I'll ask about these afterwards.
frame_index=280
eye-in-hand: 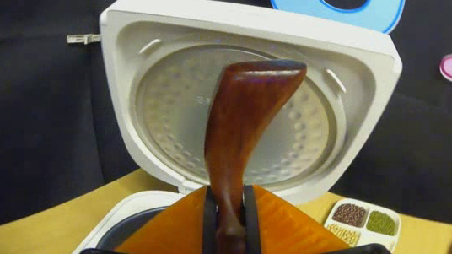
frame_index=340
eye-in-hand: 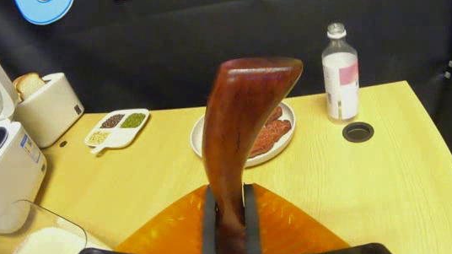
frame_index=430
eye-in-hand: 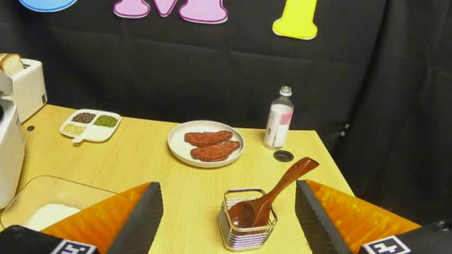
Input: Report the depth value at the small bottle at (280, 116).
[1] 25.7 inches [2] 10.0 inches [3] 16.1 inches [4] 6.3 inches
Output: [1]
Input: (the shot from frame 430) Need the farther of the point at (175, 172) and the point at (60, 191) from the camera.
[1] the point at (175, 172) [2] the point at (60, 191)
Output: [1]
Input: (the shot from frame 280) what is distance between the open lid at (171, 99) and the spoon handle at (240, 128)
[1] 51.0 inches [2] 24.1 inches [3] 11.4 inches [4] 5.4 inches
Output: [4]
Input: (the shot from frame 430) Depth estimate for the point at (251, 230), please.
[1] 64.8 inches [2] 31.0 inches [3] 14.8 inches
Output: [3]
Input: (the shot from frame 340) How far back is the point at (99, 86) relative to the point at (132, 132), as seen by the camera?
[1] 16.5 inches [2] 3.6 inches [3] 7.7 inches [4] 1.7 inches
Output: [3]
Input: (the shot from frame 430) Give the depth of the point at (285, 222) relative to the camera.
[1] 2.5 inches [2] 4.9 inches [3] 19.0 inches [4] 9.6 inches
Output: [3]
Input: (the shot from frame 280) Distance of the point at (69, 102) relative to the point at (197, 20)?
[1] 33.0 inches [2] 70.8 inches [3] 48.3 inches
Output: [1]
